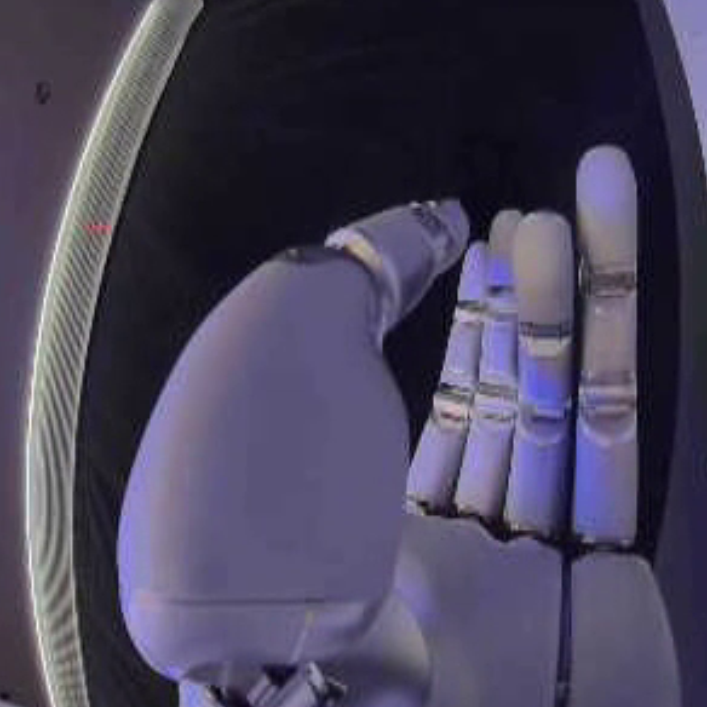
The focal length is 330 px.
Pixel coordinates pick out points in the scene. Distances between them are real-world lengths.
Between point <306, 20> and point <323, 93>, the distance is 29.3 cm.
The extra depth of point <117, 98> over point <306, 20> is 20.7 cm.
The difference in camera distance, point <170, 98> minus point <318, 23>, is 30.2 cm.
A string stretched from point <117, 98> to point <170, 98> would measure 23.7 cm.
When point <323, 93> and point <185, 156> are compared by camera distance, the farther is point <185, 156>.
The range from the camera to point <352, 44> is 71.0 cm.
